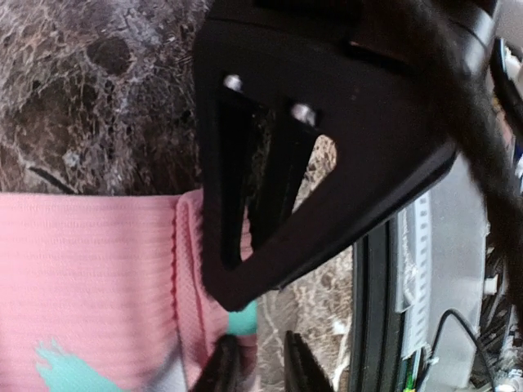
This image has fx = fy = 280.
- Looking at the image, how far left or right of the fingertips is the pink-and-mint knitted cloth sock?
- 47 mm to the left.
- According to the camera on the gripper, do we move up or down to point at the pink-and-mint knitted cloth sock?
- Up.
